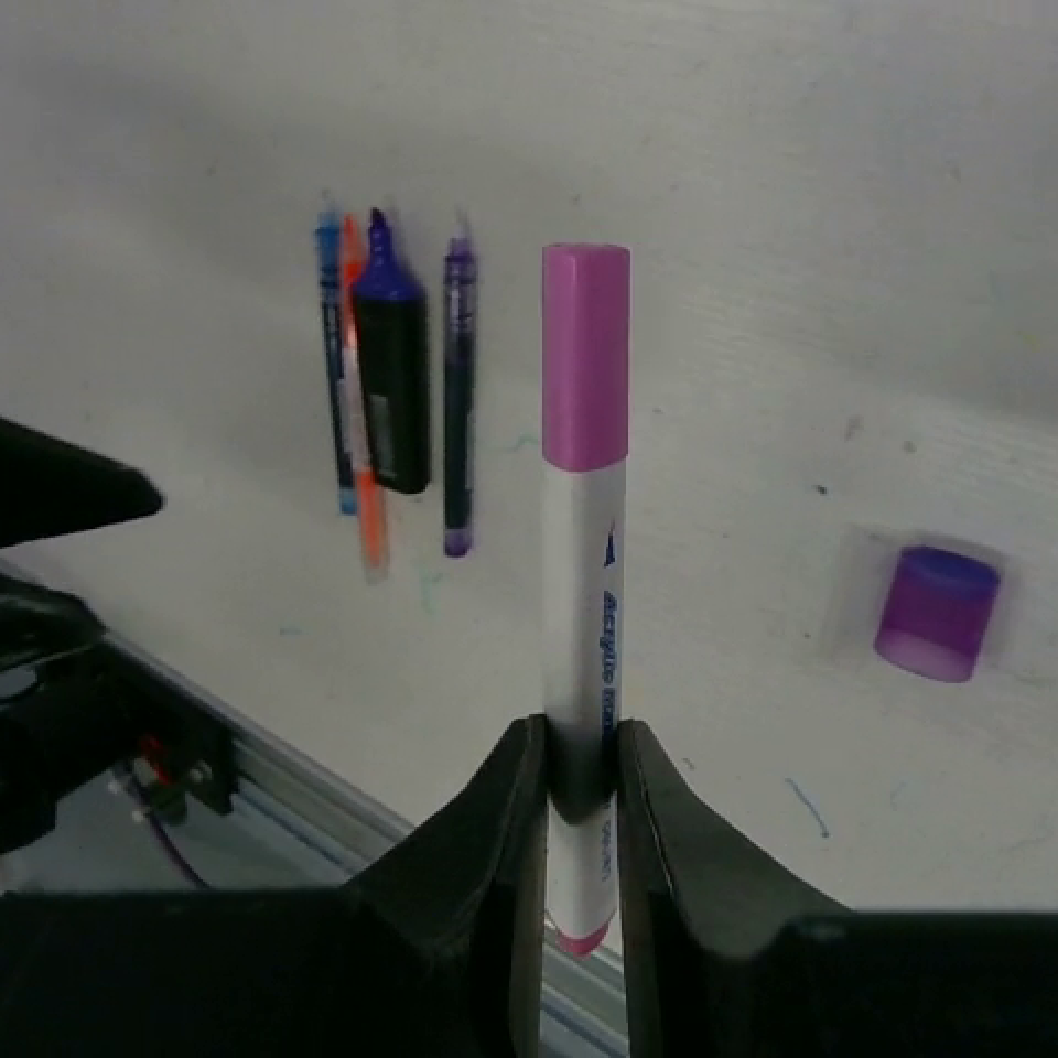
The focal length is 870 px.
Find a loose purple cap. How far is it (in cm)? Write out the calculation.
Position in the image: (937, 616)
Endpoints: (919, 673), (954, 555)
Apparent size = √((954 - 919)² + (673 - 555)²) = 123 px
Actual size ≈ 3.4 cm
Distance from the camera = focal length × actual size / apparent size = 870 × 3.4 / 123 = 24.0 cm
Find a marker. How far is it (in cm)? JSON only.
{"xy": [589, 598], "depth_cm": 13.2}
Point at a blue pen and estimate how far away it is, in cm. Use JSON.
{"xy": [333, 364], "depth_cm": 31.8}
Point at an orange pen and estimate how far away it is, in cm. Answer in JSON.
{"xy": [369, 472], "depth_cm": 33.6}
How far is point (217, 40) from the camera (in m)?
0.29
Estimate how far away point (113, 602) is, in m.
0.52
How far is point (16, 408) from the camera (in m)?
0.48
